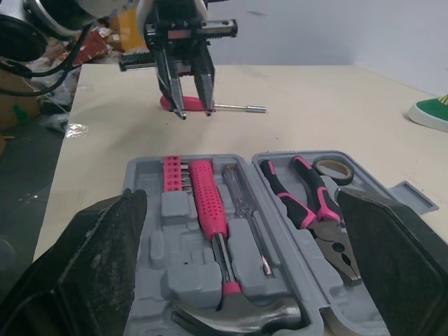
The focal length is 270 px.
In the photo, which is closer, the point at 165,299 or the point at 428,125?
the point at 165,299

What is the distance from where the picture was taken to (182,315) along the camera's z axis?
0.537ft

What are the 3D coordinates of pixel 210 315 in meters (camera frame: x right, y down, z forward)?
(-0.009, 0.085, 0.161)

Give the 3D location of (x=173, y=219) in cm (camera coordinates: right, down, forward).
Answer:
(-4.2, 4.0, 22.3)

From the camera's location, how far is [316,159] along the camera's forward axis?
1.071 ft

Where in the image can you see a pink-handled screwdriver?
(187, 105)

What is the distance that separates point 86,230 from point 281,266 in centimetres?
15.8

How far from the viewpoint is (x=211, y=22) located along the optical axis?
0.239 meters

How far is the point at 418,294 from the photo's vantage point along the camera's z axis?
0.199 feet

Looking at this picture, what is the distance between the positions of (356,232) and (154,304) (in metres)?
0.136

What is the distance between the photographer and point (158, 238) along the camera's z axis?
209mm

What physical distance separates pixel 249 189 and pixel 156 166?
0.327 feet

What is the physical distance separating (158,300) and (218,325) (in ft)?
0.140

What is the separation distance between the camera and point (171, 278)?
179 mm

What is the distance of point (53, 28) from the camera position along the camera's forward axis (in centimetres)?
29.1

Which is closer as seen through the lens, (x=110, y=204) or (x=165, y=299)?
(x=110, y=204)

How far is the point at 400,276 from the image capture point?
0.067 metres

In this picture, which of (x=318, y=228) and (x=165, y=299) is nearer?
(x=165, y=299)
